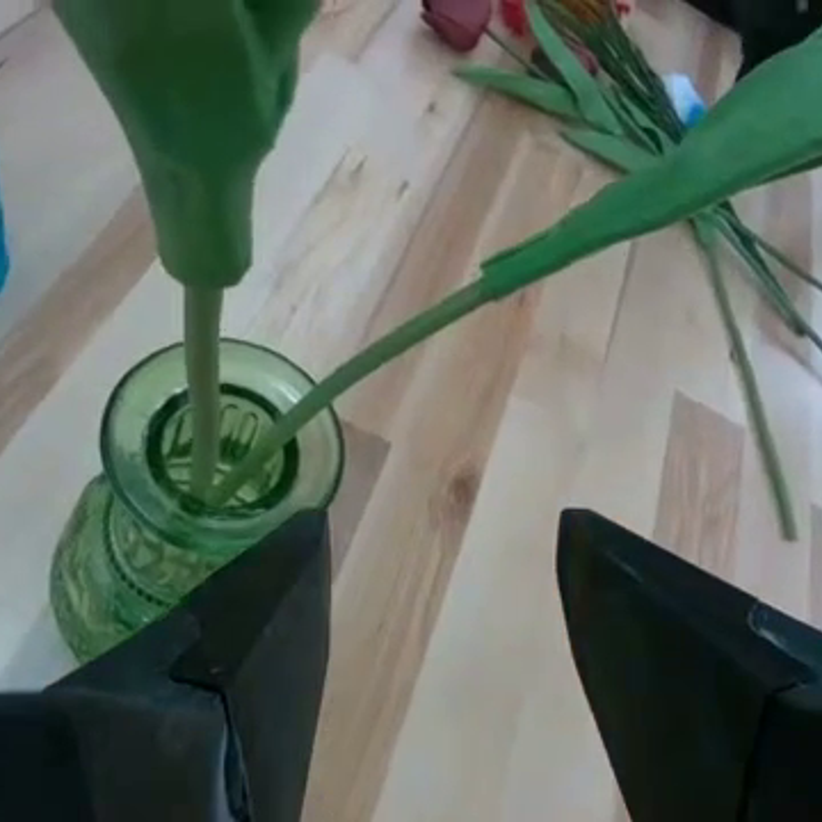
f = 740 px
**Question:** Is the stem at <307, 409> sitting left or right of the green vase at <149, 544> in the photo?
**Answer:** right

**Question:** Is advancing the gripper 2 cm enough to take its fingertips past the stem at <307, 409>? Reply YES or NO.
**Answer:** NO

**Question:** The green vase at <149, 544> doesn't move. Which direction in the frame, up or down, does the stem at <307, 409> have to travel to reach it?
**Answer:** down

